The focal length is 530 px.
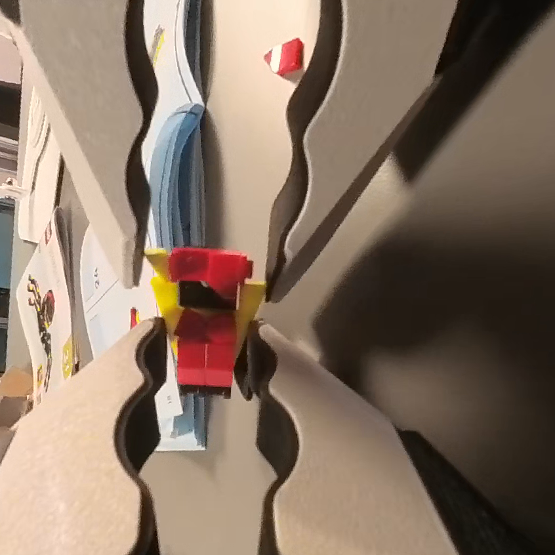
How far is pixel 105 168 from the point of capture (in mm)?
111

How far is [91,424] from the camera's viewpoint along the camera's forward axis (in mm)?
89

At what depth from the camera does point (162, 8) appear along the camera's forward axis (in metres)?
0.261

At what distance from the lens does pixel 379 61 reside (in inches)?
4.20

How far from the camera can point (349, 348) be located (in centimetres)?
13.5

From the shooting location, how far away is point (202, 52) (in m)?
0.236

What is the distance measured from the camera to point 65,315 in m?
0.348
